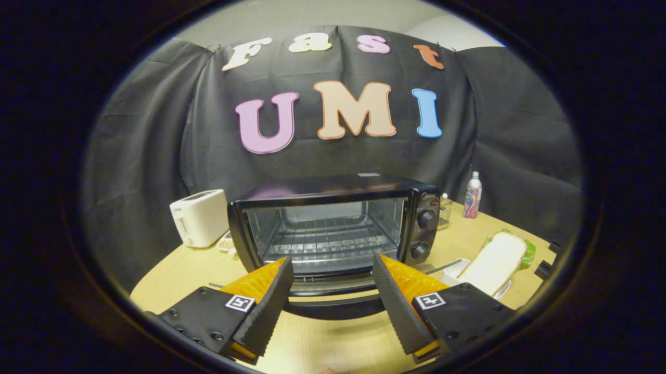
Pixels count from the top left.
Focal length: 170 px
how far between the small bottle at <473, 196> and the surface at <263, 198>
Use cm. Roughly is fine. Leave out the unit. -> 66
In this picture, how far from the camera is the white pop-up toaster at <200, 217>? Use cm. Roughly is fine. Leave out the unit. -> 38
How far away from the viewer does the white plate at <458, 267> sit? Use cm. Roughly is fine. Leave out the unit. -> 23
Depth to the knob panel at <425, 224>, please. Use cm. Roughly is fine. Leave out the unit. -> 25
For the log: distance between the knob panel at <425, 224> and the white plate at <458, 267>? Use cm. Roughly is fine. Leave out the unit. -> 13
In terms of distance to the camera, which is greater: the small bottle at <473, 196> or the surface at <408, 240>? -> small bottle at <473, 196>
